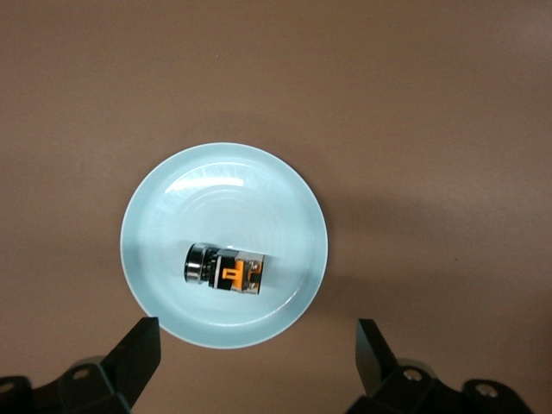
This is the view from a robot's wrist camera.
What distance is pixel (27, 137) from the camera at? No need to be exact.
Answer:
0.31 meters
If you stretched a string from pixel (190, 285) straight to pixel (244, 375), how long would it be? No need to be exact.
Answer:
0.10 meters
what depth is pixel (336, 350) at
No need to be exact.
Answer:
0.32 meters
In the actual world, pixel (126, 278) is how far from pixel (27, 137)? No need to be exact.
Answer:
0.16 meters
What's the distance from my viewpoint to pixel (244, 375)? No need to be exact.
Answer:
0.32 meters
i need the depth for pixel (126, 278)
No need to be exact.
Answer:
0.30 meters
